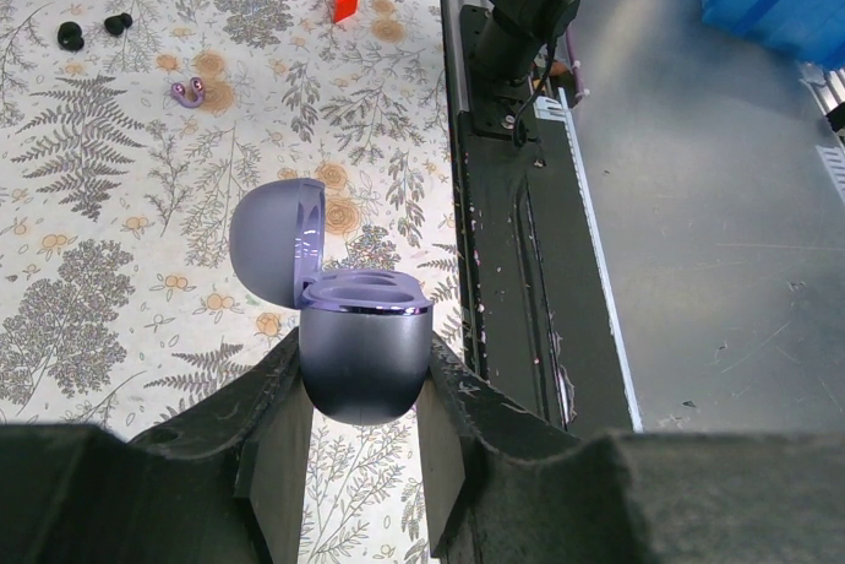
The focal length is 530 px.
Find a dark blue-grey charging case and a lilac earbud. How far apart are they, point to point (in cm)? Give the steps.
Dark blue-grey charging case: at (364, 336), depth: about 9.8 cm
Lilac earbud: at (187, 92), depth: about 48.6 cm
Difference across the image: about 24.8 cm
Depth difference = 48.6 - 9.8 = 38.8 cm
Distance = sqrt(difference across the image^2 + depth difference^2) = sqrt(24.8^2 + 38.8^2) = 46.0 cm
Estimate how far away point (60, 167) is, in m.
0.424
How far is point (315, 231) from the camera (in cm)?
10.7
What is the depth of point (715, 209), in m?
0.551
